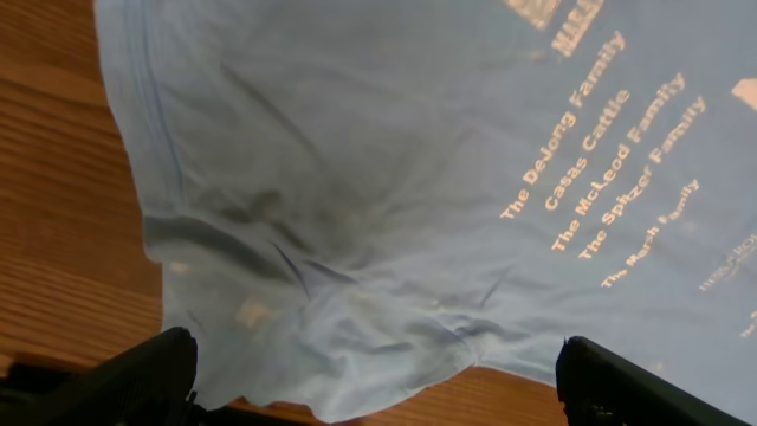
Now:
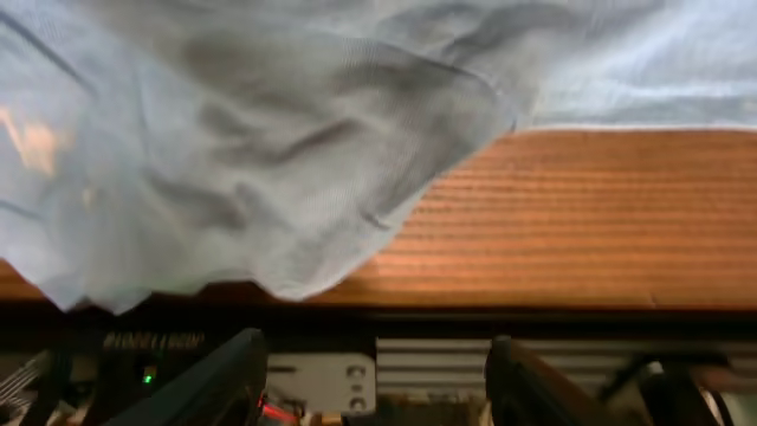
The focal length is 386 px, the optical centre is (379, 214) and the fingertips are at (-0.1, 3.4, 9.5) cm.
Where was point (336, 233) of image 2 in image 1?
[377, 391]
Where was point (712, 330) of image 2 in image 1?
out of view
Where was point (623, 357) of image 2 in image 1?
out of view
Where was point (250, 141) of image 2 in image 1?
[361, 340]
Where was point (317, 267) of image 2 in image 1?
[357, 406]
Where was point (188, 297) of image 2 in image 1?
[258, 406]
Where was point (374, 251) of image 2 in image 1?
[392, 404]
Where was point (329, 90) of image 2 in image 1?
[408, 331]
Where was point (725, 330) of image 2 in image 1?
out of view
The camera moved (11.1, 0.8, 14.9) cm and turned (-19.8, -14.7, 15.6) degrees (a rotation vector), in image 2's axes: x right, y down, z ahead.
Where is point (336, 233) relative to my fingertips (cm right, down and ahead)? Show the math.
In image 1: (377, 391)
Lens distortion: small
Corrected for the turn = (377, 391) rotated by (19.8, 14.7, -15.6) degrees = (502, 233)
Parallax in x = 502 - 336 = 166 px
Pixels from centre = 502 - 379 = 123 px
Depth = (focal length · move right - pixels from centre · move ahead) / parallax = (386 · 11.1 - 123 · 14.9) / 166 = (4284.6 - 1832.7) / 166 = 2451.9 / 166 = 14.8 cm
Right of the camera = (x - centre x) · depth / focal length = (336 - 379) · 14.8 / 386 = -1.6 cm
Down from the camera = (y - centre y) · depth / focal length = (233 - 214) · 14.8 / 386 = 0.7 cm
Offset = (right, down, depth) - fingertips = (-1.6, 0.7, 14.8) - (-0.1, 3.4, 9.5) = (-1.5, -2.7, 5.3) cm
Is that point where the fingertips would close? no
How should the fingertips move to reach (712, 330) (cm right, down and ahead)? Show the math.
In image 1: out of view, so can't triangulate
Depth by eye ≈ 18.5 cm
Right of the camera ≈ 16.2 cm
Down from the camera ≈ 5.7 cm
Offset = (right, down, depth) - fingertips = (16.2, 5.7, 18.5) - (-0.1, 3.4, 9.5) = (16.3, 2.3, 9.0) cm
Is that point where the fingertips would close? no
